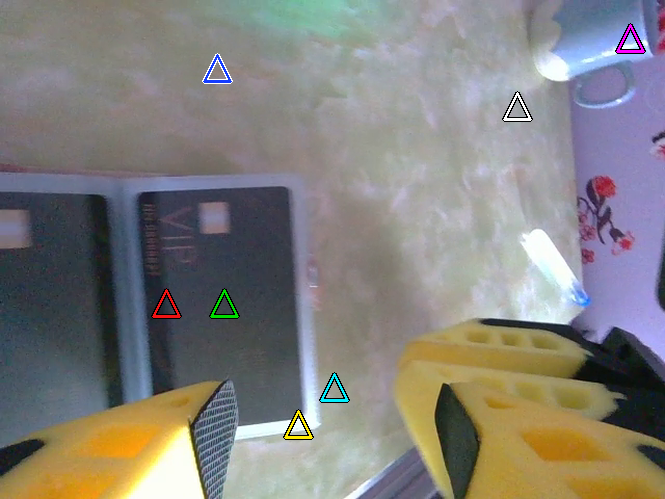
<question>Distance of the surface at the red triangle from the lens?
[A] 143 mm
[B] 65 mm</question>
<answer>A</answer>
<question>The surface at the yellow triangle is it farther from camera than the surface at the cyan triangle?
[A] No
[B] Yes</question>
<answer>A</answer>
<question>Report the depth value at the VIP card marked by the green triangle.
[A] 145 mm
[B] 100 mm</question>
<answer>A</answer>
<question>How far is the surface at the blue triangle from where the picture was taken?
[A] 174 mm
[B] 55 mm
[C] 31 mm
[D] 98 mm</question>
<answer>A</answer>
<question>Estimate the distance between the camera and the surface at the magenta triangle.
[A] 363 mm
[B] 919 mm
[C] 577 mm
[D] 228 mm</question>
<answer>A</answer>
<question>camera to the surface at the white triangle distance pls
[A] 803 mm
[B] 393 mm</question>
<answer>B</answer>
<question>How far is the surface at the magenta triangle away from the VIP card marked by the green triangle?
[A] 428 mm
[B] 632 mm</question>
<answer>A</answer>
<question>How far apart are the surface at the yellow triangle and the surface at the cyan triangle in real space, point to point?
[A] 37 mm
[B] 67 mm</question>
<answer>B</answer>
